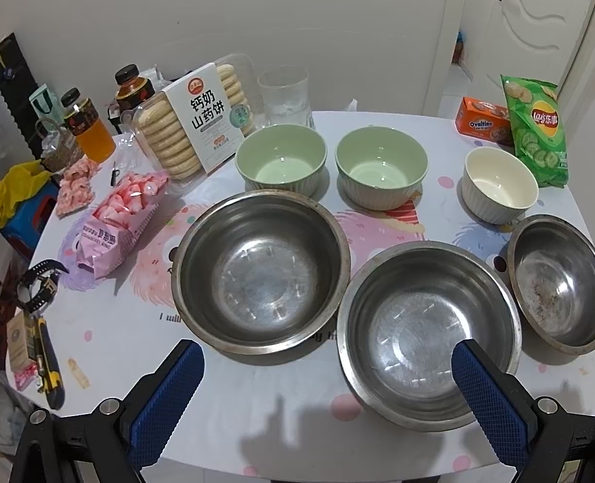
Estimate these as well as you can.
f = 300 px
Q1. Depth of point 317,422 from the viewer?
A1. 25.2 centimeters

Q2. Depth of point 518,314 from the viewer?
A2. 23.1 centimeters

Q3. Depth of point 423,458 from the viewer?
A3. 21.8 centimeters

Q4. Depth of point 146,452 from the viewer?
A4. 6.1 centimeters

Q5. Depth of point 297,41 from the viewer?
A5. 86.1 centimeters

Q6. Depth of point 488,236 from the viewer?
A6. 33.7 centimeters

